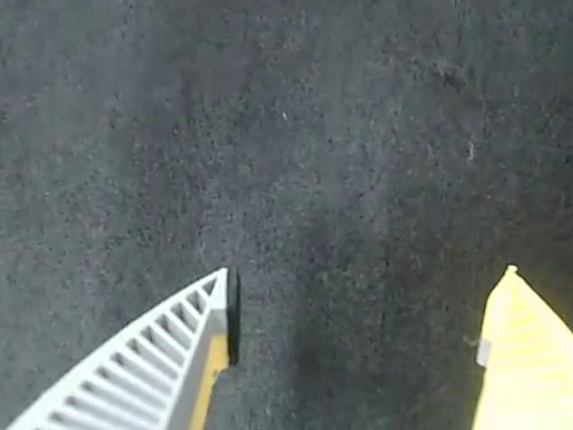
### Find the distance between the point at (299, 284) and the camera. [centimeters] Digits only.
15.3

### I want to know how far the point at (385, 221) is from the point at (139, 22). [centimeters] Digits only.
8.3

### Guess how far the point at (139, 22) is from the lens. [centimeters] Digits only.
16.0

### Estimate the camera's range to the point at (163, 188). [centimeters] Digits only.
15.7

